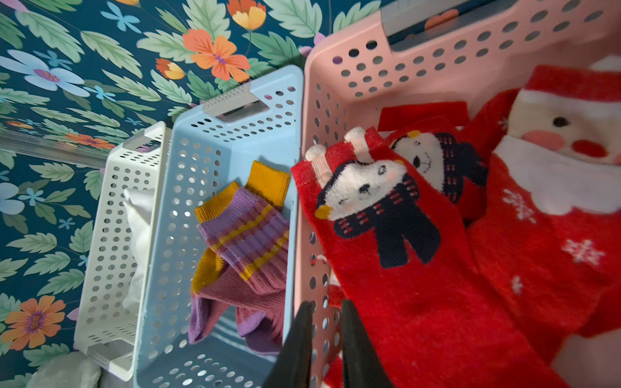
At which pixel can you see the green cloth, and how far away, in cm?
I can't see the green cloth here.
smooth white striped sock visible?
No.
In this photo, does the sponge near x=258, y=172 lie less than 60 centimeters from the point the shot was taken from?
I can't find the sponge in this picture.
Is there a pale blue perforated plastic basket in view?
Yes.
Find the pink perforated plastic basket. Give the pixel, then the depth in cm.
x=420, y=77, 19.8 centimeters
